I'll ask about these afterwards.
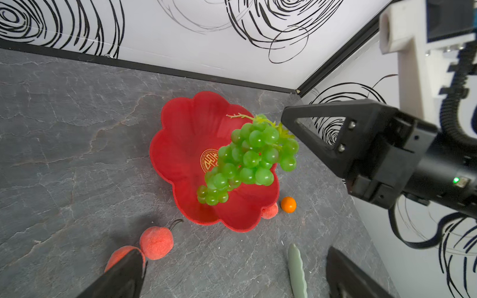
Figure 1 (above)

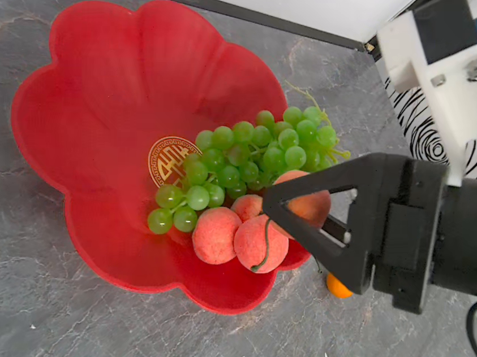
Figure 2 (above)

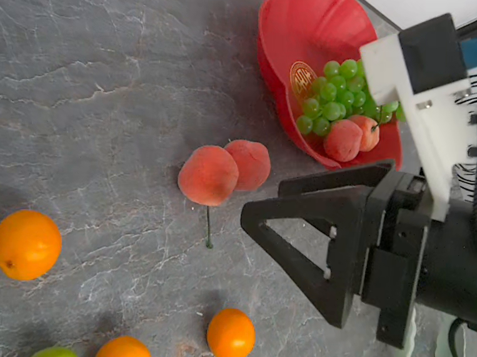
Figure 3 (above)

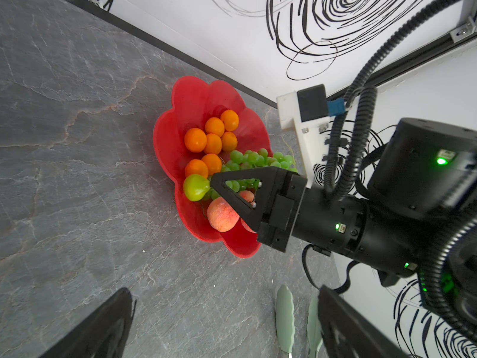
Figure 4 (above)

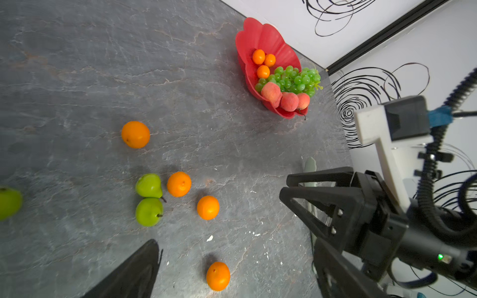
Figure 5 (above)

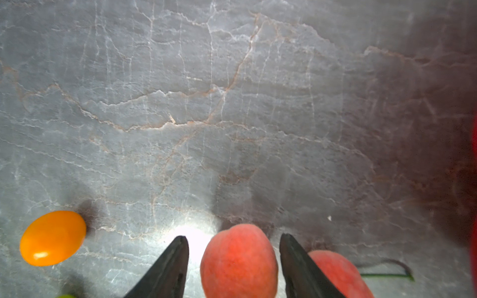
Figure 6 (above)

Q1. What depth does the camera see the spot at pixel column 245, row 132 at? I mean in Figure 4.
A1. The spot at pixel column 245, row 132 is at a depth of 37.9 cm.

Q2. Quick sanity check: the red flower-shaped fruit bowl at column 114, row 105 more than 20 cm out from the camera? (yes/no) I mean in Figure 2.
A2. Yes

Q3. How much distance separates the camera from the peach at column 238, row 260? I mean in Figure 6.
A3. The distance from the camera to the peach at column 238, row 260 comes out to 8.3 cm.

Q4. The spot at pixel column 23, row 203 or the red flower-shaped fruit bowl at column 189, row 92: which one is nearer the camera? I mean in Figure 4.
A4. In the depth comparison of the spot at pixel column 23, row 203 and the red flower-shaped fruit bowl at column 189, row 92, the closer one is the spot at pixel column 23, row 203.

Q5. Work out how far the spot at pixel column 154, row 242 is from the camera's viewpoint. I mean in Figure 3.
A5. The camera sees the spot at pixel column 154, row 242 at a depth of 29.6 cm.

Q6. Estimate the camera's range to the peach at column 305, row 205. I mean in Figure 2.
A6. The peach at column 305, row 205 sits 22.7 cm from the camera.

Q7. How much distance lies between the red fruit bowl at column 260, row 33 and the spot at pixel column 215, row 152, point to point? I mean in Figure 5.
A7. Going straight from the red fruit bowl at column 260, row 33 to the spot at pixel column 215, row 152 covers 32.6 cm.

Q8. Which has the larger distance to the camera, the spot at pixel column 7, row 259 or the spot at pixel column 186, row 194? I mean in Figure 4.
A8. Of the two, the spot at pixel column 7, row 259 and the spot at pixel column 186, row 194, the farther is the spot at pixel column 186, row 194.

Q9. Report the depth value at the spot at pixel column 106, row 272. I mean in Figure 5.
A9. Along the camera's viewing axis, the spot at pixel column 106, row 272 is 18.6 cm out.

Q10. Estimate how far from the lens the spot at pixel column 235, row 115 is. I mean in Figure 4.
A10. In camera coordinates, the spot at pixel column 235, row 115 has a depth of 33.8 cm.

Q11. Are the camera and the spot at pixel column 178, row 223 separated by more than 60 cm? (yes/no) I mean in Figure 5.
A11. No

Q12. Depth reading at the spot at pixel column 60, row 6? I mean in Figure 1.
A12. From the lens, the spot at pixel column 60, row 6 is about 30.1 cm away.

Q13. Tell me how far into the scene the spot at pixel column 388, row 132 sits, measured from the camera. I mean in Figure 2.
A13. The estimated depth of the spot at pixel column 388, row 132 from the camera is 59.5 cm.

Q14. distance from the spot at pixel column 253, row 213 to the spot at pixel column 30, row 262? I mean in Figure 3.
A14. The spot at pixel column 253, row 213 and the spot at pixel column 30, row 262 are 11.9 cm apart.

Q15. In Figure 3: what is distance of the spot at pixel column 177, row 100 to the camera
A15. The image puts the spot at pixel column 177, row 100 at a depth of 34.0 cm.

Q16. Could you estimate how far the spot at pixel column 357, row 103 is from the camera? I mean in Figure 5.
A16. The depth of the spot at pixel column 357, row 103 is 70.7 cm.

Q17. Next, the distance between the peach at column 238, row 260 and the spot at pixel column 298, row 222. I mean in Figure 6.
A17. As the crow flies, the peach at column 238, row 260 to the spot at pixel column 298, row 222 is 4.8 cm.

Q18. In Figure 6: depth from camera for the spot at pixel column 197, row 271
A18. The estimated depth of the spot at pixel column 197, row 271 from the camera is 12.2 cm.

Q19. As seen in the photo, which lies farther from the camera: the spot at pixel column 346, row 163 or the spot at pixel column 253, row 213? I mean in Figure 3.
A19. Between the spot at pixel column 346, row 163 and the spot at pixel column 253, row 213, the greater distance from the camera belongs to the spot at pixel column 346, row 163.

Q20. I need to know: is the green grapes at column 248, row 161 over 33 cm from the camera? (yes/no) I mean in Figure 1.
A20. No

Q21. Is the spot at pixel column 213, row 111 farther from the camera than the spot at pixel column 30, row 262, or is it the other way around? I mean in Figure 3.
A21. Of the spot at pixel column 213, row 111 and the spot at pixel column 30, row 262, the one farther from the camera is the spot at pixel column 213, row 111.

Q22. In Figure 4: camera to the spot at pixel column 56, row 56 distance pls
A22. Looking through the camera, the spot at pixel column 56, row 56 is about 20.1 cm away.

